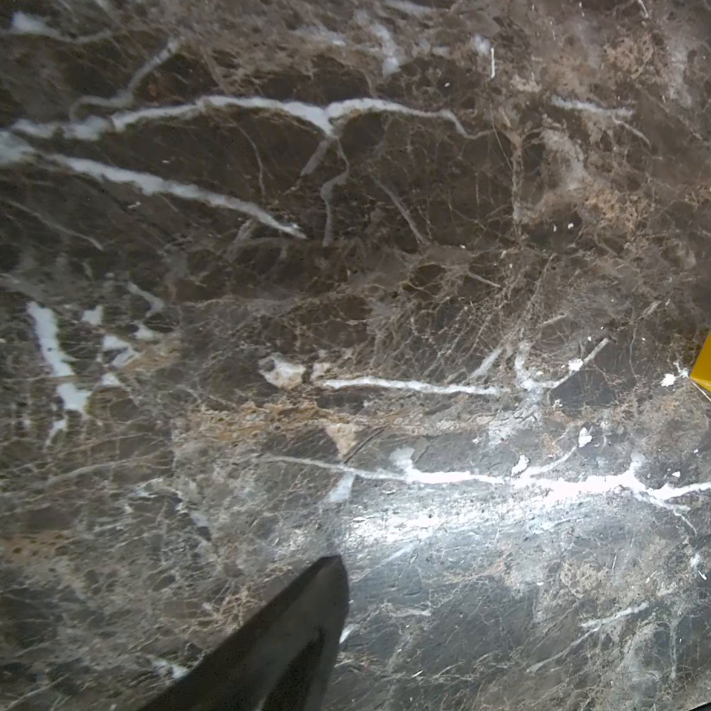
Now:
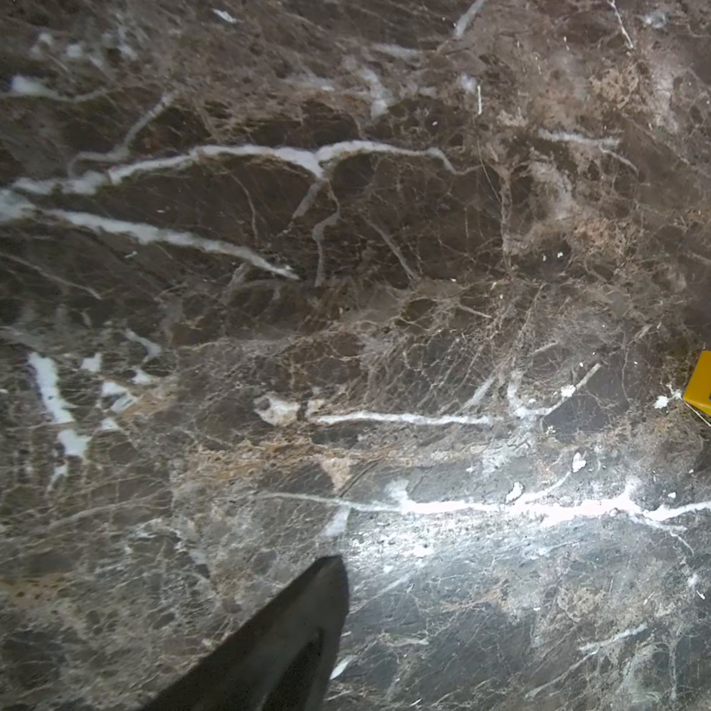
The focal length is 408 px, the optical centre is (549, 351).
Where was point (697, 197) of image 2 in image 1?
[708, 174]
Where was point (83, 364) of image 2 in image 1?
[84, 316]
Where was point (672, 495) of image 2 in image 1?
[677, 474]
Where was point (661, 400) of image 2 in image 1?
[668, 378]
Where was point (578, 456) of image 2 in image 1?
[584, 432]
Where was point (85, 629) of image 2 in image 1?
[83, 588]
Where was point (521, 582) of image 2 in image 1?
[524, 556]
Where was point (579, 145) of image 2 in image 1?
[592, 114]
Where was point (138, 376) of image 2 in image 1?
[140, 331]
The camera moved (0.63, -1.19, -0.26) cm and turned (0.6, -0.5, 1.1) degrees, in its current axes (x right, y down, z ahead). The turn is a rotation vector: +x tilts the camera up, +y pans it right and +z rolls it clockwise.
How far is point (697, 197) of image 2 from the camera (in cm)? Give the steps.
In image 1: (708, 174)
Lens distortion: small, but non-square pixels can throw off triangulation
Depth ≈ 24.9 cm
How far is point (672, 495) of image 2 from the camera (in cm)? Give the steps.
In image 1: (677, 474)
Lens distortion: small, but non-square pixels can throw off triangulation
Depth ≈ 25.9 cm
